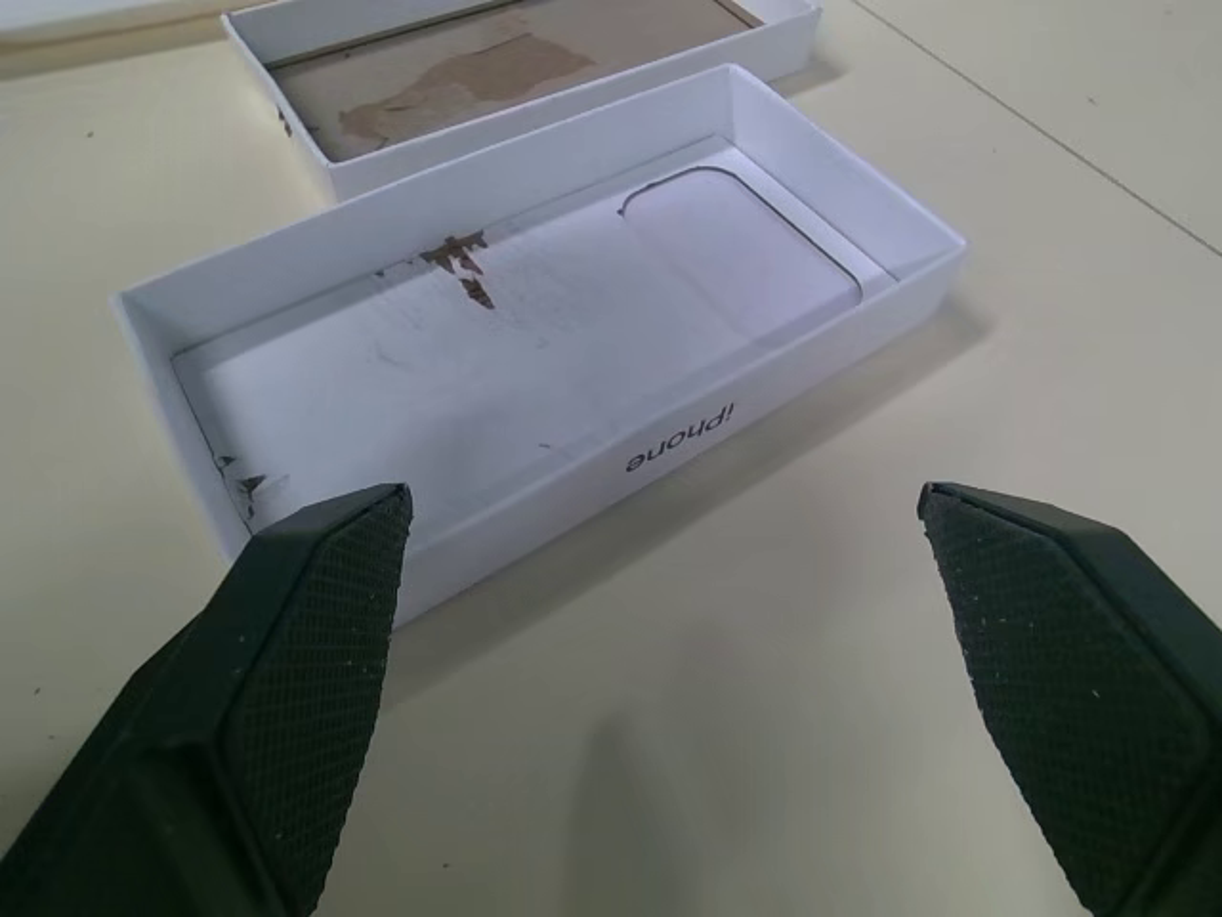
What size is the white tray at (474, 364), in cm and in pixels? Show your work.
Actual span ~ 20.9 cm
Opposite edges: (196, 486), (893, 183)
Span in the image = sqrt((893 - 196)**2 + (486 - 183)**2) = 760 px
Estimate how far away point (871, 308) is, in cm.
19.2
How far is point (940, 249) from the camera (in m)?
0.218
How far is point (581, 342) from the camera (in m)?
0.215
